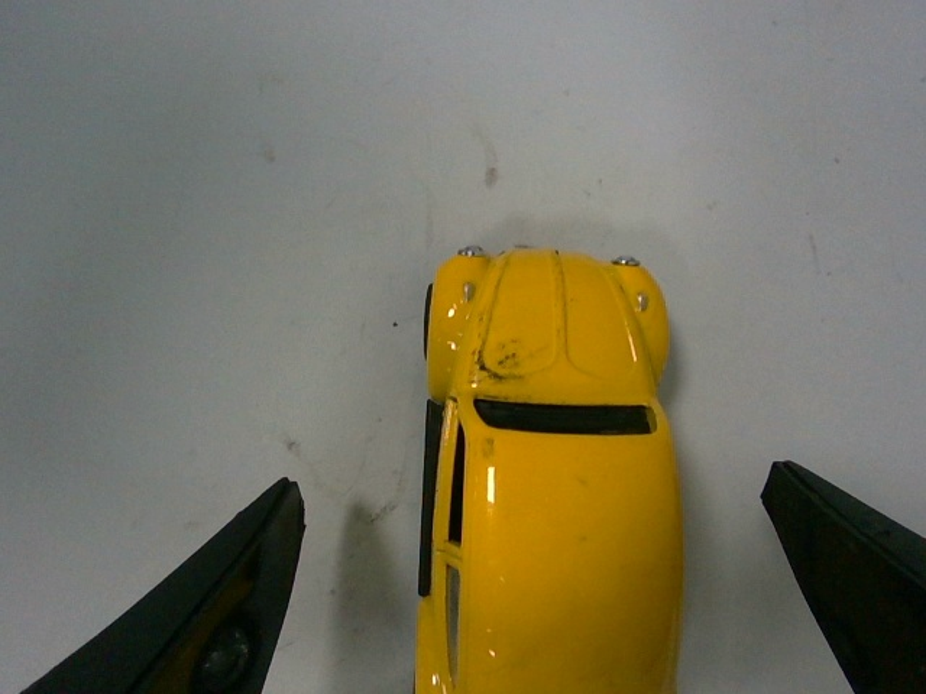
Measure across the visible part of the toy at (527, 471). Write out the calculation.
True size ≈ 4.6 cm
Edges: (424, 469), (677, 476)
Apparent size = √((677 - 424)² + (476 - 469)²) = 253 px
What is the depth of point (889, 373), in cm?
14.8
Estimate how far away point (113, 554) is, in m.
0.116
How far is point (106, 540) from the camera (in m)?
0.117
